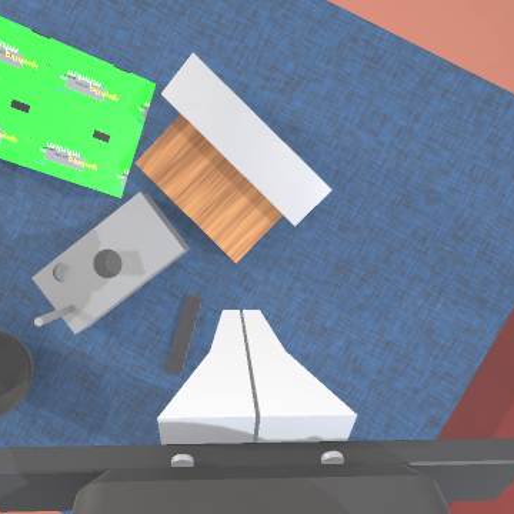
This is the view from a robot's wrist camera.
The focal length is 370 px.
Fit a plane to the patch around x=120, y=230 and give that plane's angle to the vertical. 90°
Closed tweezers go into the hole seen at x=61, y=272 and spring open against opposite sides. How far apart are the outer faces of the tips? 0.020m
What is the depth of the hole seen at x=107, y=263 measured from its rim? 0.035m
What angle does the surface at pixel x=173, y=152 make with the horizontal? 0°
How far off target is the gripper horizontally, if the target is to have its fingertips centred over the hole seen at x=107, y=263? 0.147m
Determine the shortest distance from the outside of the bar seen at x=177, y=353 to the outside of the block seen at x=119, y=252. 0.040m
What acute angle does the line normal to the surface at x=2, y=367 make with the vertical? 0°
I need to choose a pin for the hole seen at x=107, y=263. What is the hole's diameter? 0.032m
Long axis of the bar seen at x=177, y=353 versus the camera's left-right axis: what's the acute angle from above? 74°
